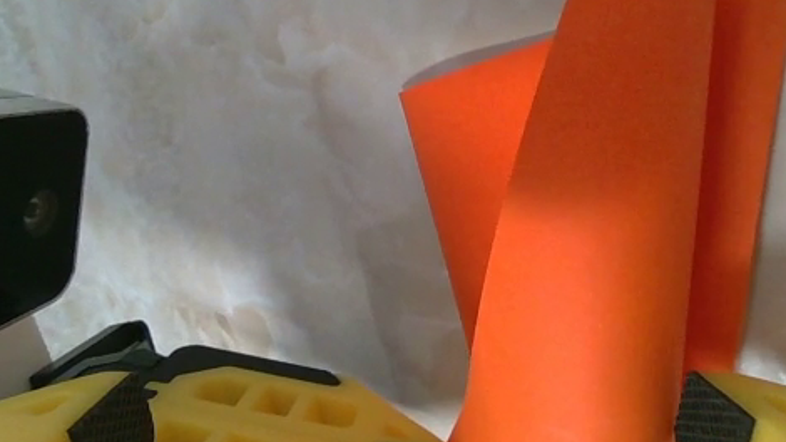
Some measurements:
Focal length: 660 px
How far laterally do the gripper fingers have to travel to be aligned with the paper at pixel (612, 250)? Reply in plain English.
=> The arm's lateral step to align the jaws with the paper at pixel (612, 250) is 26 millimetres right.
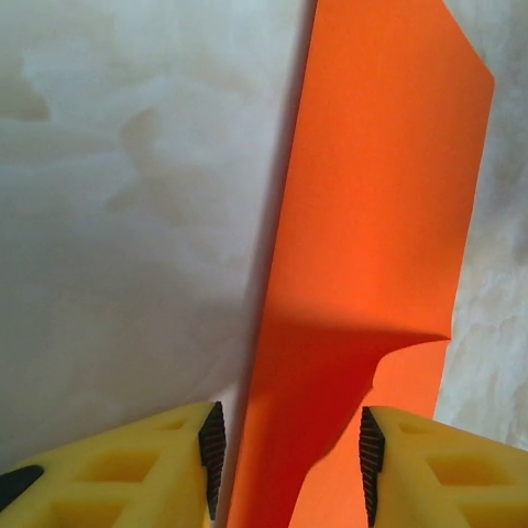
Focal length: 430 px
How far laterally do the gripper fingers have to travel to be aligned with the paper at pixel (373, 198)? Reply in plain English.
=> The arm's lateral step to align the jaws with the paper at pixel (373, 198) is 23 millimetres right.
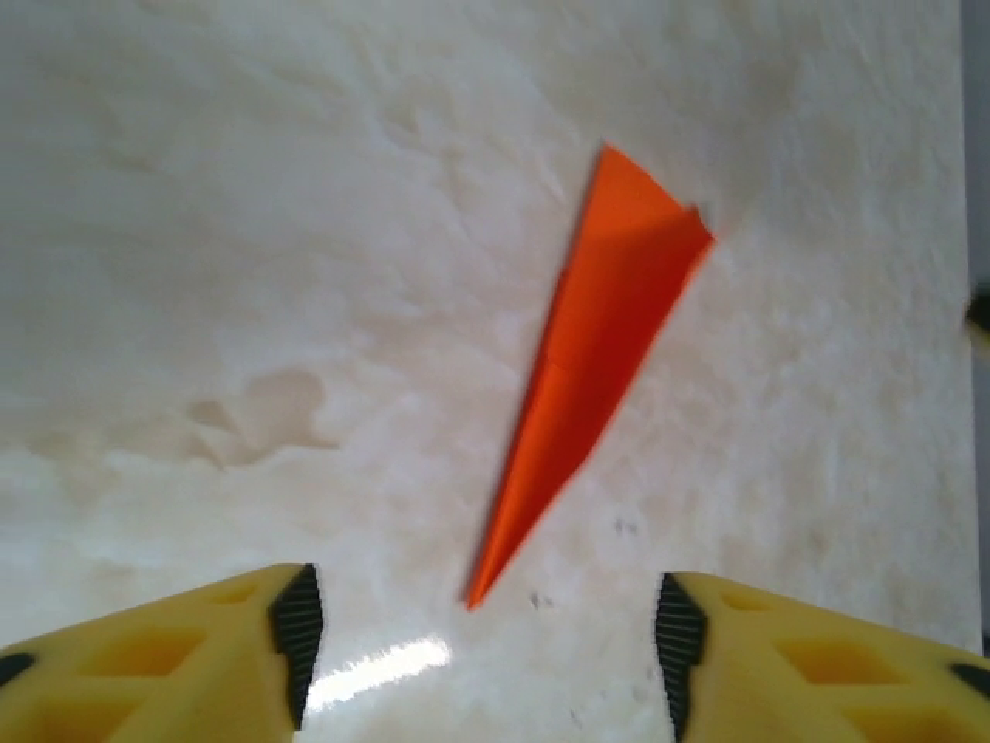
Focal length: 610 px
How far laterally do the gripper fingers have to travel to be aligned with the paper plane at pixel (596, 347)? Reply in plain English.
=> The arm's lateral step to align the jaws with the paper plane at pixel (596, 347) is 45 millimetres right.
